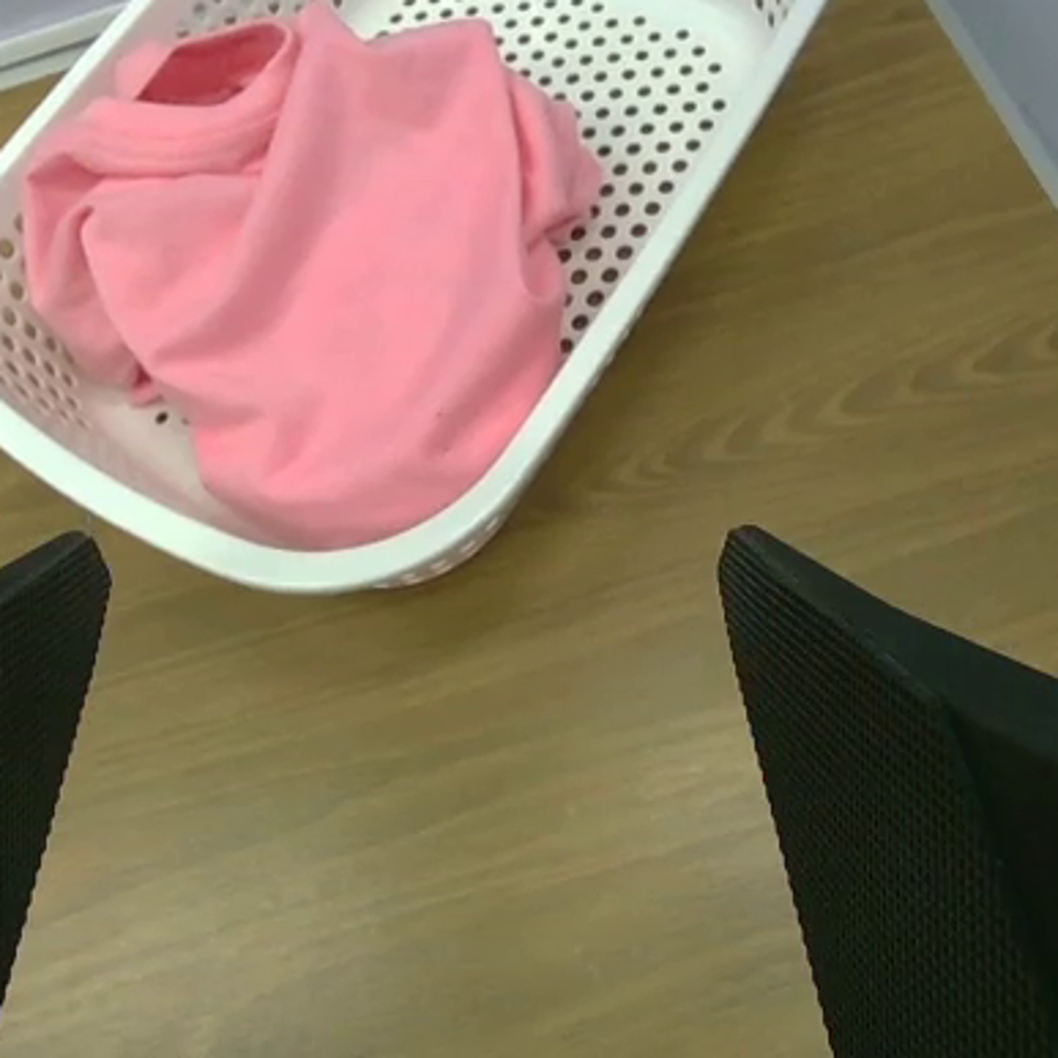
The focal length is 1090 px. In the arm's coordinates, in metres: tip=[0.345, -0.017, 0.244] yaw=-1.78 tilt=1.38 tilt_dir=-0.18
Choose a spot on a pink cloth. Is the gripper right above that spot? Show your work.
Pink cloth: pixel (304, 225)
Spot straight below the gripper: (555, 816)
Offset right in the picture ≈ -0.070 m
Offset up in the picture ≈ 0.186 m
Picture right, in the arm's axes = (cos(yaw), sin(yaw)) = (cos(-1.78), sin(-1.78)) = (-0.208, -0.978)
Picture up, in the arm's axes = (-sin(yaw), cos(yaw)) = (0.978, -0.208)
Move = offset right × picture right + offset up × picture up = -0.070 × (-0.208, -0.978) + 0.186 × (0.978, -0.208) = (0.196, 0.030) m
Goal = tip + move = (0.345, -0.017) + (0.196, 0.030) = (0.541, 0.013) m
Distance to move = √(0.196² + 0.030²) = 0.198 m
Lined up (within 0.02 m)? 0.198 ≥ 0.02, so no
